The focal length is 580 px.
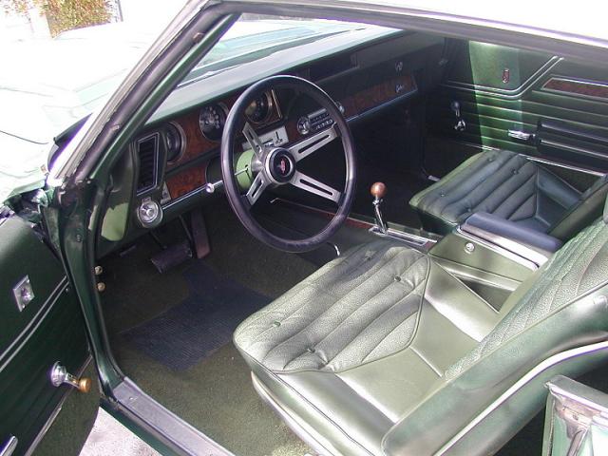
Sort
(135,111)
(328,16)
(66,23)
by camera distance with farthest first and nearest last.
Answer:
(66,23)
(135,111)
(328,16)

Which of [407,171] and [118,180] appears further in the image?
[407,171]

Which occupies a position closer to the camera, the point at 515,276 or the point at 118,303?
the point at 515,276

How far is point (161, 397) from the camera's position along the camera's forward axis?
207cm

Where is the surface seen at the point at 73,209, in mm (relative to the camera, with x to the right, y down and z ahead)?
(-609, -49, 1526)

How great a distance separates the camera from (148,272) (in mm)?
2584

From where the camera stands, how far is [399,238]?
2326 millimetres

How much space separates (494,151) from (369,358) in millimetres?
1547

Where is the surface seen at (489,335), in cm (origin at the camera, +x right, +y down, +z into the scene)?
(36, 21, 112)

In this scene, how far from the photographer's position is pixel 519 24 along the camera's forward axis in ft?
2.52

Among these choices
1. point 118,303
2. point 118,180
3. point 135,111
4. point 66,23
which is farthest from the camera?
point 66,23

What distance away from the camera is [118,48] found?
7.24ft

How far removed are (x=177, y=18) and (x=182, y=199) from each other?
1016 millimetres

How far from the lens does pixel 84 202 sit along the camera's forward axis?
1.55 m

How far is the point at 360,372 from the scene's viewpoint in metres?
1.53

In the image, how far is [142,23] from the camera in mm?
2439

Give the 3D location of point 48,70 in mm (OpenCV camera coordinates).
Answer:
(-921, -568, 2084)

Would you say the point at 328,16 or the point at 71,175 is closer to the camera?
the point at 328,16

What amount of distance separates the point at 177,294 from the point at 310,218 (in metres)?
0.69

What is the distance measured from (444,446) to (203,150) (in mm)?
1354

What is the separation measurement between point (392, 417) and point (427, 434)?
31 cm

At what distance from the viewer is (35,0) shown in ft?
23.6

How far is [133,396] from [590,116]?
2281mm
